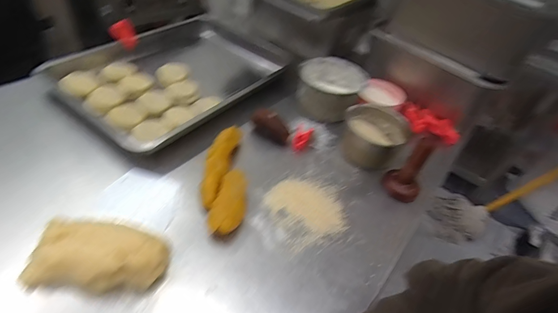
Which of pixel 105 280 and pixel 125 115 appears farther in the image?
pixel 125 115

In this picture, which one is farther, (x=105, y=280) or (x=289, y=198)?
(x=289, y=198)

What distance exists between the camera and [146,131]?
61.0cm

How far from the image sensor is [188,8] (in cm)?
176.2

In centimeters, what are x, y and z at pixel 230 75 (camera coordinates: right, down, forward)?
(-14.8, -24.7, 99.7)

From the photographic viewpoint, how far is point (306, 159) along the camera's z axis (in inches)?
25.82

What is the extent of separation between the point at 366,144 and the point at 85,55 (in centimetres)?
63.3

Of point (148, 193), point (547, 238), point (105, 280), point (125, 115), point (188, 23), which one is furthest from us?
point (547, 238)

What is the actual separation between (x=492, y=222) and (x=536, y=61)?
32.65 inches

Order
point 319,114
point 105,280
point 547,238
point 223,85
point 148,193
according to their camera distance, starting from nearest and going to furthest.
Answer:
point 105,280 → point 148,193 → point 319,114 → point 223,85 → point 547,238

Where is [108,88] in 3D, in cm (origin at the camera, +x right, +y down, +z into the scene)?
(-35.1, -14.0, 67.5)

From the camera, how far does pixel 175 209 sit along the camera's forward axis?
51.1 centimetres

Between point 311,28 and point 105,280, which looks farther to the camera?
point 311,28

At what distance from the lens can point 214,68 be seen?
3.307ft

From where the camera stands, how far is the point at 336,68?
0.80 m

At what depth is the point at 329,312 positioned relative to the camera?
1.513 ft

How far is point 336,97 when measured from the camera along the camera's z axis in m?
0.69

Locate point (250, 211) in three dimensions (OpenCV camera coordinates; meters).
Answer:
(-0.047, 0.090, 0.532)

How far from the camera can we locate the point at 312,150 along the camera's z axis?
0.68m

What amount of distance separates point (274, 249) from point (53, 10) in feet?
4.59

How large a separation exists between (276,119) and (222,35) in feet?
1.33

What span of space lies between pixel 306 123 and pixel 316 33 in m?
0.38

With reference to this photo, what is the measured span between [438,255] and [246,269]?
1336 millimetres
